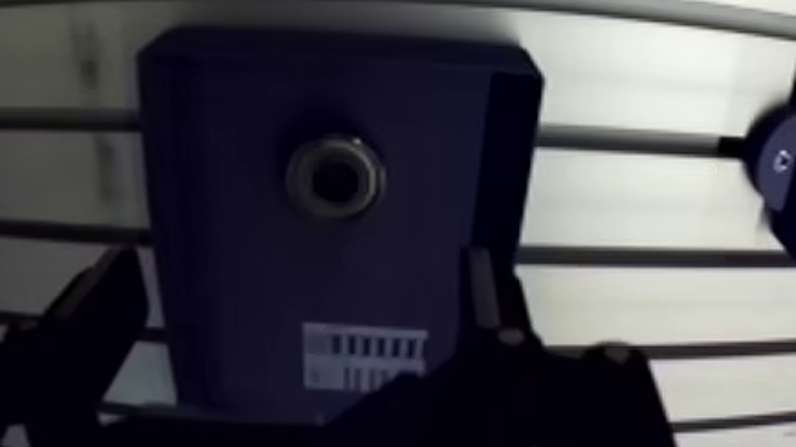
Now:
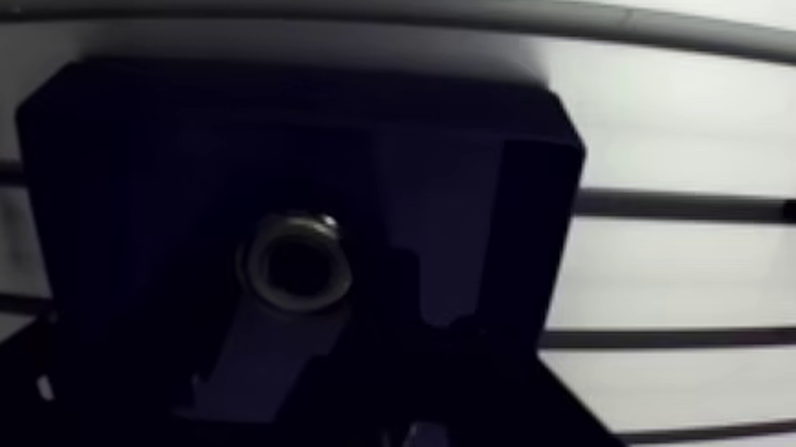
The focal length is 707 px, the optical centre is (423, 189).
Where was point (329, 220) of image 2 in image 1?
[357, 142]
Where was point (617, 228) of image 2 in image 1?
[581, 159]
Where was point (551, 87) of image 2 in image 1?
[522, 45]
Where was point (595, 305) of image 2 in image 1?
[571, 224]
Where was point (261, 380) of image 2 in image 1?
[303, 290]
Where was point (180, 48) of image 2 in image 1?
[254, 20]
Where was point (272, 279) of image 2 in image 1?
[314, 191]
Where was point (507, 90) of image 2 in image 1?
[488, 47]
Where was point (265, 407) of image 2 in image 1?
[305, 316]
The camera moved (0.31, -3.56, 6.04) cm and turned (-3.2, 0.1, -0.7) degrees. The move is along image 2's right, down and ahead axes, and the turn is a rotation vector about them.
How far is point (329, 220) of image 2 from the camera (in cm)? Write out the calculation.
Match in image 1: (357, 142)
Lens distortion: small
Without the rotation = (357, 142) rotated by (3.2, -0.1, 0.7) degrees = (356, 101)
Shift in y = 101 - 220 = -119 px
Pixels from centre = 101 - 189 = -88 px
Depth = (focal length · move down - pixels from centre · move ahead) / shift = (707 · (-3.56) - (-88) · 6.04) / (-119) = (-2516.92 - (-531.52)) / (-119) = -1985.4 / (-119) = 16.7 cm
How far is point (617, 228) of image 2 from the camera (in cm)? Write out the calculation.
Match in image 1: (581, 159)
Lens distortion: small
Without the rotation = (581, 159) rotated by (3.2, -0.1, 0.7) degrees = (581, 121)
Shift in y = 121 - 228 = -107 px
Pixels from centre = 121 - 189 = -68 px
Depth = (focal length · move down - pixels from centre · move ahead) / shift = (707 · (-3.56) - (-68) · 6.04) / (-107) = (-2516.92 - (-410.72)) / (-107) = -2106.2 / (-107) = 19.7 cm
